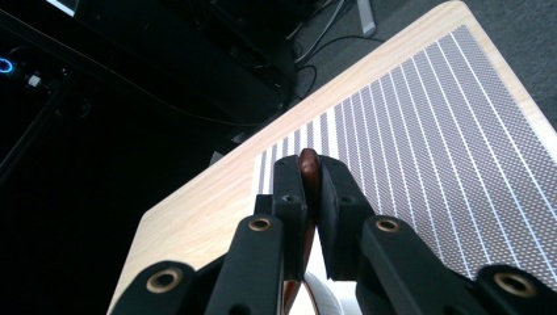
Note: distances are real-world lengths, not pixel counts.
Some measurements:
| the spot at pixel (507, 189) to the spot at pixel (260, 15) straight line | 78.4 inches |
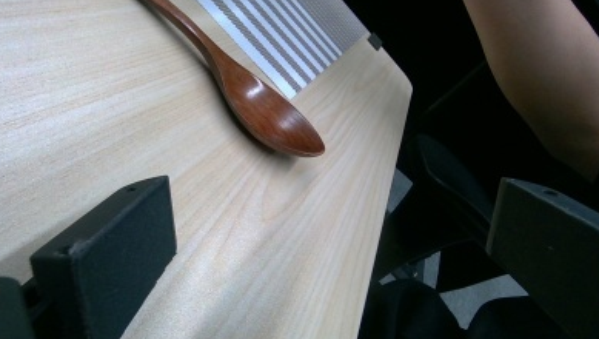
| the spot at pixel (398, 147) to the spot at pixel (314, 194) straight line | 6.0 inches |
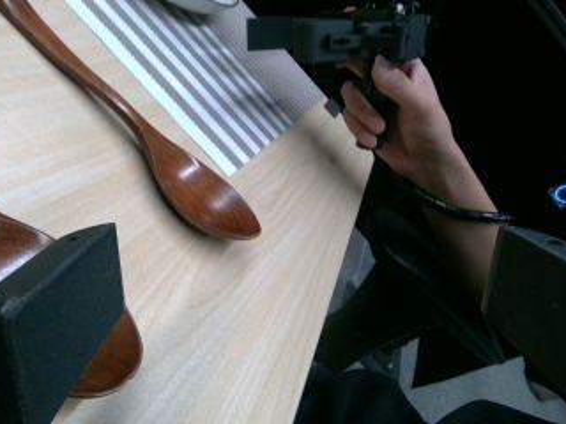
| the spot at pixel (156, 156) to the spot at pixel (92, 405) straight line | 4.4 inches |
